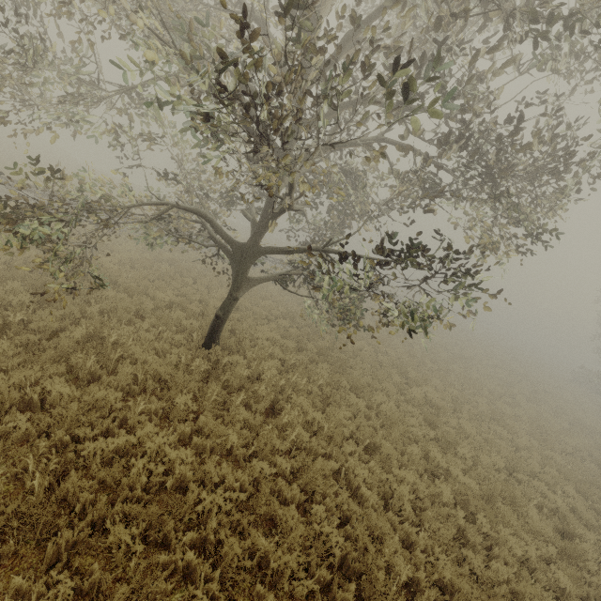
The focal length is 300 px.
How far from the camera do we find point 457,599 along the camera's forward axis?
5.26m

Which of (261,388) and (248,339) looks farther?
(248,339)

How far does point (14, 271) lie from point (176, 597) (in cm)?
975

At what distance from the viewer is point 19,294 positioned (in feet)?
25.4

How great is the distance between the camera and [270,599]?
166 inches

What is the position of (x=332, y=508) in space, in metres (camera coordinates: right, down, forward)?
(0.65, 4.17, 6.03)

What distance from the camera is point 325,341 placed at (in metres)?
13.9

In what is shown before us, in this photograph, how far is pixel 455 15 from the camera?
4.46 metres

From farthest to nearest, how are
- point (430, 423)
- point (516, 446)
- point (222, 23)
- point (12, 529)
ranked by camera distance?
point (516, 446)
point (430, 423)
point (222, 23)
point (12, 529)

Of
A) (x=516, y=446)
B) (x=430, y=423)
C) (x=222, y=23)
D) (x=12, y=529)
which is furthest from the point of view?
(x=516, y=446)

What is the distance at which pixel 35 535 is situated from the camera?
395 centimetres

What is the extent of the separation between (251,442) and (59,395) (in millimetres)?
3906

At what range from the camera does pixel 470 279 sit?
5.84 meters

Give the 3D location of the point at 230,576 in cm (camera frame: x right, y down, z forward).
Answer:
(-97, 384, 418)

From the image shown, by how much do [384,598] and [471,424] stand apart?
868 cm

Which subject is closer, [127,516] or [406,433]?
[127,516]

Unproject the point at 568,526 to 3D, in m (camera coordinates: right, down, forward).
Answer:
(7.45, 6.28, 8.35)

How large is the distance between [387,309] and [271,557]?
5.00 m

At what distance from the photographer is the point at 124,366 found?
24.0 ft

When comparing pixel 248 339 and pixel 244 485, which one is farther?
pixel 248 339

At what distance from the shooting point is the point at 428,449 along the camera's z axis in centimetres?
891

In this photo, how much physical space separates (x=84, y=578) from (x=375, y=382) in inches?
416
